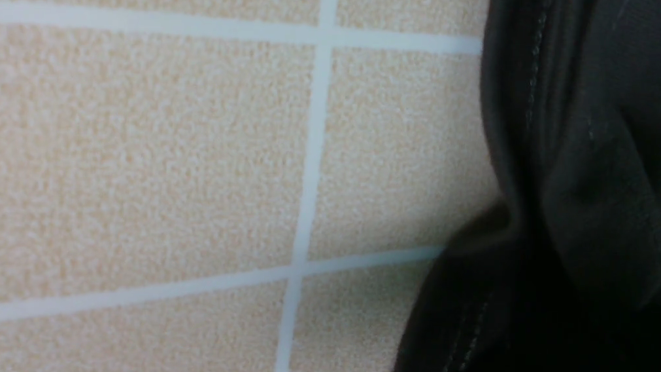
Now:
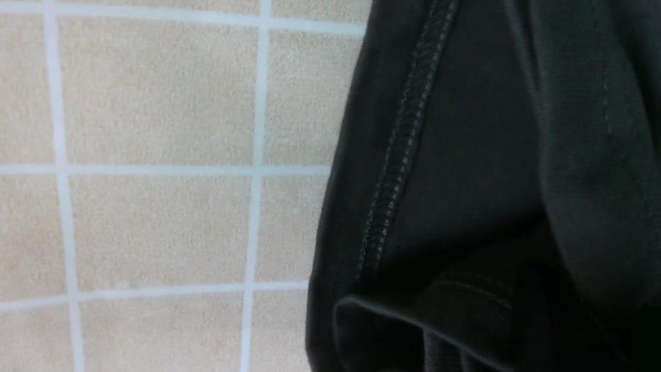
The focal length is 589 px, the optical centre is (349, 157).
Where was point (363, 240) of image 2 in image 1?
moved
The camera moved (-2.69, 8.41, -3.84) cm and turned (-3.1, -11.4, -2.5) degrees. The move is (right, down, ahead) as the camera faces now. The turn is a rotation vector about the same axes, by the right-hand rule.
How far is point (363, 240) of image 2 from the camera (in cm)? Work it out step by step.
Match in image 1: it moved, so can't triangulate
Estimated depth ≈ 13.5 cm
